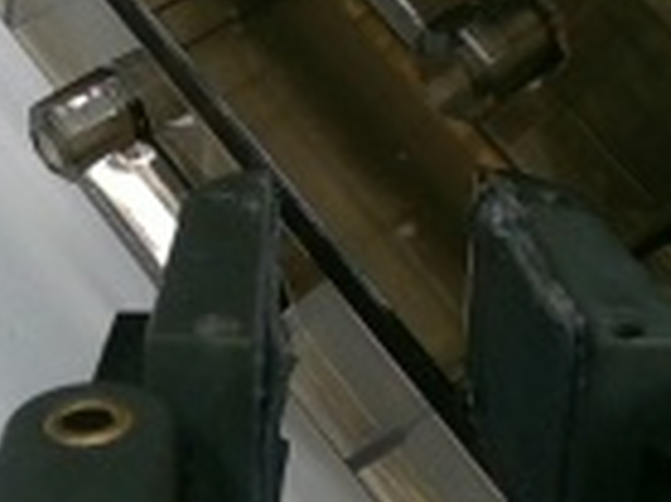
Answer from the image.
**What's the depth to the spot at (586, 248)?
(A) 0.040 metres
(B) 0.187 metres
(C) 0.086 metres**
C

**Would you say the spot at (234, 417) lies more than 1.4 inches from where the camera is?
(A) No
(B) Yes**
B

